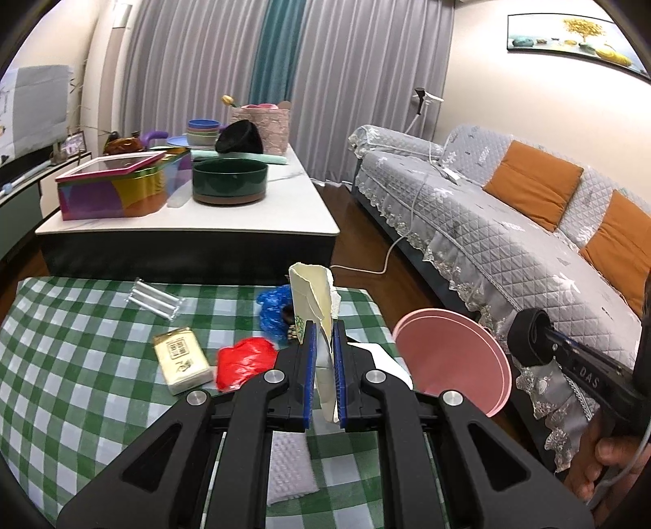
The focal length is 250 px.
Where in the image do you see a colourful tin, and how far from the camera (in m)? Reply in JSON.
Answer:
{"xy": [118, 189], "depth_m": 0.276}

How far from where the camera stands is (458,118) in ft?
5.481

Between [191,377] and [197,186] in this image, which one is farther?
[197,186]

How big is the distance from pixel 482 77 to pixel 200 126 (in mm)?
2074

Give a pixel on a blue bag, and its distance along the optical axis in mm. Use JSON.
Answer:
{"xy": [275, 307], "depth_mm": 304}

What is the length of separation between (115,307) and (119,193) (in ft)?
0.575

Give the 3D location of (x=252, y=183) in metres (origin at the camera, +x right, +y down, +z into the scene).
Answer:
(-0.122, -0.137, 0.393)

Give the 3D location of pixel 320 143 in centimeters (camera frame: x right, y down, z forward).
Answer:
(-4.5, -105.4, 198.1)

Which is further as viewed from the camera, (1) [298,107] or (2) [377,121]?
(2) [377,121]

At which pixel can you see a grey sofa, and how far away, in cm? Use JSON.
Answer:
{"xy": [509, 228], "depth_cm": 60.7}

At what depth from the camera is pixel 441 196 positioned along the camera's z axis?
0.849 m

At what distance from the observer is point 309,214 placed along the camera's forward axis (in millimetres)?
410

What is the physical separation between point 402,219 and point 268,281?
88.4cm

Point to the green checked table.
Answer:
(81, 366)

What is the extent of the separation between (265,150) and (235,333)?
0.683 m

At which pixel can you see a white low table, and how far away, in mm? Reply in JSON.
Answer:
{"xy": [183, 220], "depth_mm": 326}

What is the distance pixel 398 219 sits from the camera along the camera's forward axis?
1153mm

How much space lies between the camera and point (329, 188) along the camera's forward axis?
2.080 m

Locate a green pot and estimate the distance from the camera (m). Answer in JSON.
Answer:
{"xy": [230, 181], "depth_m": 0.366}

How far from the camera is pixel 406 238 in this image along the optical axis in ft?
3.497

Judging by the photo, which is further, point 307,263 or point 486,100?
point 486,100

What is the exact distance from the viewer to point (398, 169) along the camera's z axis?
3.793 feet

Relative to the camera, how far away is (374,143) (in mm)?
1546
